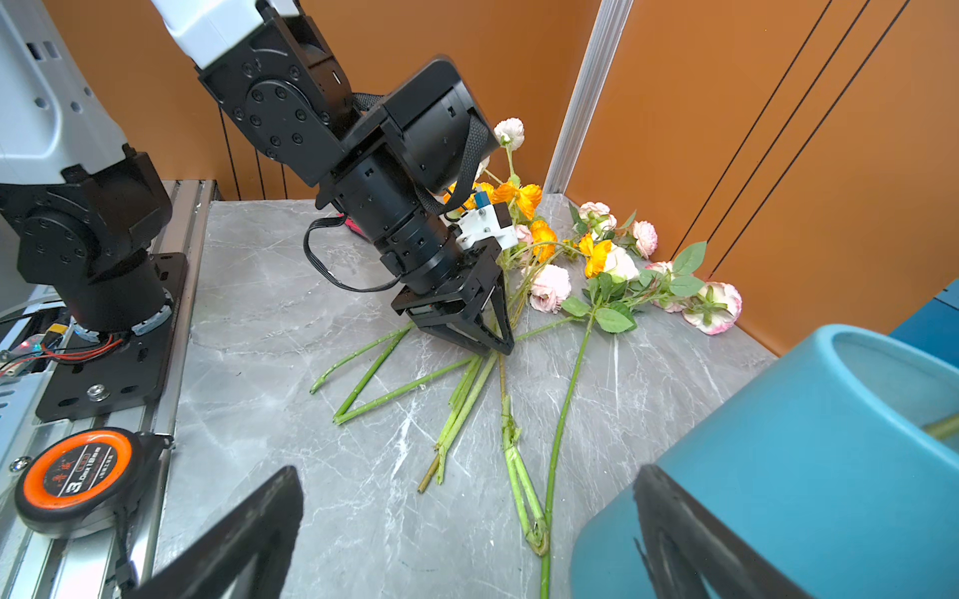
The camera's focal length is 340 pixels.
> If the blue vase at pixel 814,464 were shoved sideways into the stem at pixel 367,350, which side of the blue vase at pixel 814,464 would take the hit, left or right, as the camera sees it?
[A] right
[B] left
[B]
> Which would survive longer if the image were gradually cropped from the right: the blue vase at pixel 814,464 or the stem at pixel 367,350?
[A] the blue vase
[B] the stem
[B]
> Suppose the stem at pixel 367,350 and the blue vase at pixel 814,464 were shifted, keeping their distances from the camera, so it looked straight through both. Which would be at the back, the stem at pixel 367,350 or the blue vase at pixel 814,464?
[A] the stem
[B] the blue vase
[A]
